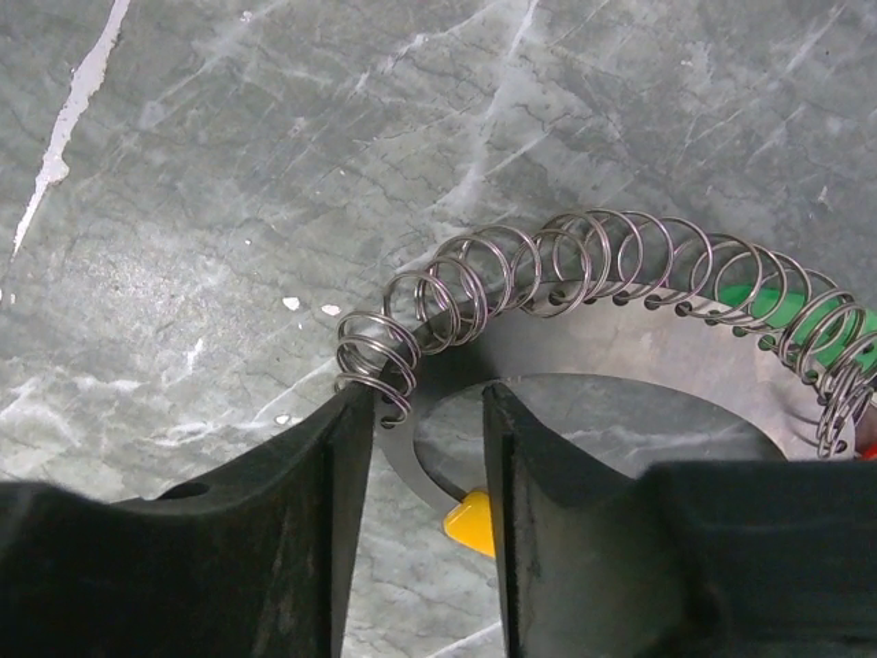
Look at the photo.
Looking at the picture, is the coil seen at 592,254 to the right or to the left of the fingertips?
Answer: right
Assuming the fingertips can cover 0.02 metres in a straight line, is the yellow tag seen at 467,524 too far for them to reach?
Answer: yes
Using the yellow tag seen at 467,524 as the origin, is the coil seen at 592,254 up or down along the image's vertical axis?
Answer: up
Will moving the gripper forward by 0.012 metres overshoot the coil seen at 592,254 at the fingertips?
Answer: no
